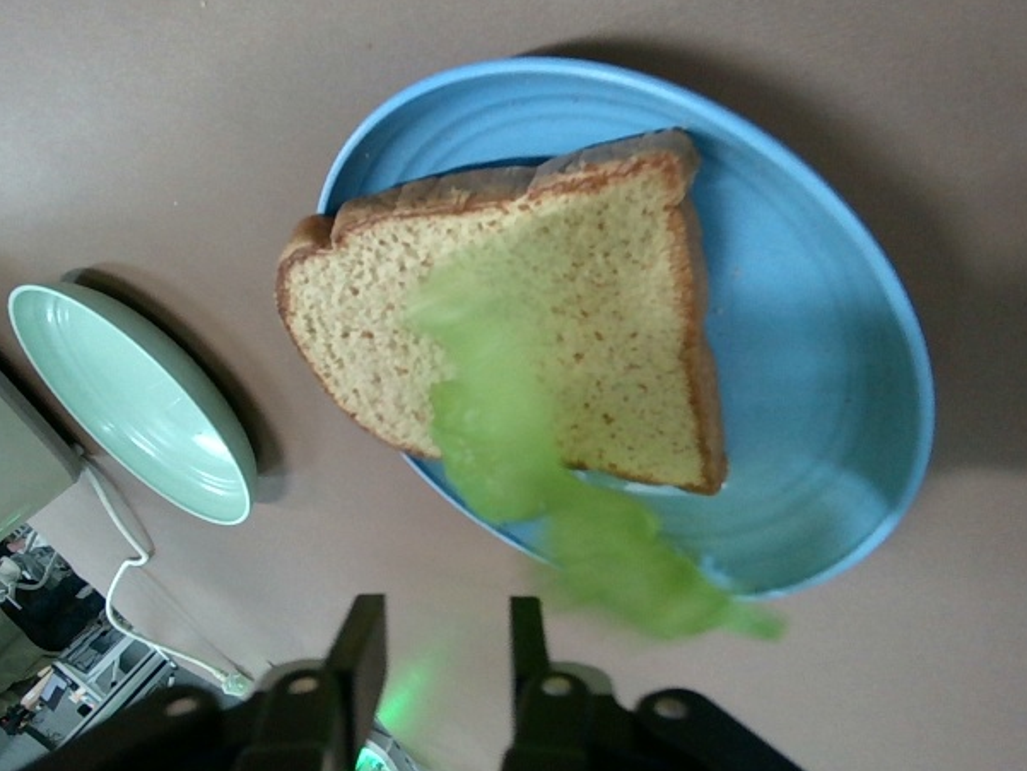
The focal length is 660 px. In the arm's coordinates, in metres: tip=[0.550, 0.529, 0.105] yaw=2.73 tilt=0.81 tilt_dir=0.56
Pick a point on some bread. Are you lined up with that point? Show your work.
Bread: at (588, 231)
Going straight down, the gripper lands at: (577, 440)
Error right in the image ≈ -0.005 m
Error up in the image ≈ 0.072 m
Image right, in the arm's axes = (cos(yaw), sin(yaw)) = (cos(2.73), sin(2.73)) = (-0.916, 0.400)
Image up, in the arm's axes = (-sin(yaw), cos(yaw)) = (-0.400, -0.916)
Move = error right × image right + error up × image up = -0.005 × (-0.916, 0.400) + 0.072 × (-0.400, -0.916) = (-0.024, -0.068) m
Target = tip + move = (0.550, 0.529) + (-0.024, -0.068) = (0.526, 0.461) m
Distance to move = √((-0.024)² + (-0.068)²) = 0.072 m
Lined up (within 0.02 m)? 0.072 ≥ 0.02, so no
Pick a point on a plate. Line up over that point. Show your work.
Plate: at (125, 380)
Going straight down, the gripper lands at: (577, 440)
Error right in the image ≈ -0.340 m
Error up in the image ≈ -0.146 m, ignoring height (the point only appears above the landing spot because of the viewpoint)
Image right, in the arm's axes = (cos(yaw), sin(yaw)) = (cos(2.73), sin(2.73)) = (-0.916, 0.400)
Image up, in the arm's axes = (-sin(yaw), cos(yaw)) = (-0.400, -0.916)
Move = error right × image right + error up × image up = -0.340 × (-0.916, 0.400) + (-0.146) × (-0.400, -0.916) = (0.370, -0.002) m
Target = tip + move = (0.550, 0.529) + (0.370, -0.002) = (0.920, 0.527) m
Distance to move = √(0.370² + (-0.002)²) = 0.370 m
Lined up already (within 0.02 m)? 0.370 ≥ 0.02, so no
